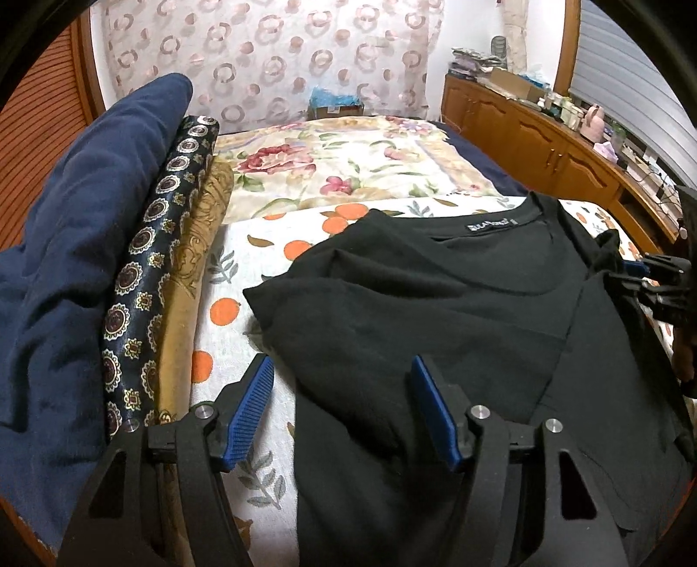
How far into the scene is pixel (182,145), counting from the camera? 13.3cm.
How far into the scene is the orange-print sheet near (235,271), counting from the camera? 17.6cm.
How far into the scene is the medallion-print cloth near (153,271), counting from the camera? 9.7cm.
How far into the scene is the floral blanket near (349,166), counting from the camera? 75.9cm.
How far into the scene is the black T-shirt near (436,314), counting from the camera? 14.3cm.
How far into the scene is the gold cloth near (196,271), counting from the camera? 13.5cm.
